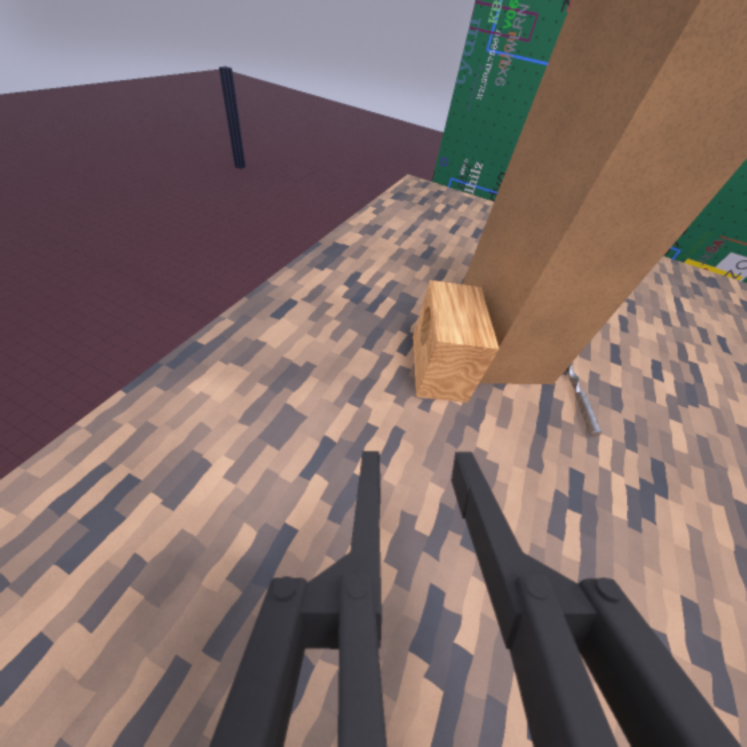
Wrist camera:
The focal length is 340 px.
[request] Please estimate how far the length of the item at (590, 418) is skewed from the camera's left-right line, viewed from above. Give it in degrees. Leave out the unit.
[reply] 85
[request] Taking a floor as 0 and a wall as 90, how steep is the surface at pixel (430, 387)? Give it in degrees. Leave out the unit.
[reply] 90
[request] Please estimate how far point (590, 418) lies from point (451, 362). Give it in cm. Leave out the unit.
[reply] 11.7
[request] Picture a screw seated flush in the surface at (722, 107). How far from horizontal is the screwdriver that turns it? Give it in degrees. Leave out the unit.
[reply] 0
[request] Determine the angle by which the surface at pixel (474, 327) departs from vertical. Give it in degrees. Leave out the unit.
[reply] 90
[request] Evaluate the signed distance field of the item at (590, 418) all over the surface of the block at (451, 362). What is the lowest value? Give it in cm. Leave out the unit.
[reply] 8.6
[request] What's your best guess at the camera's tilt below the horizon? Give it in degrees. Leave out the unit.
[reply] 49
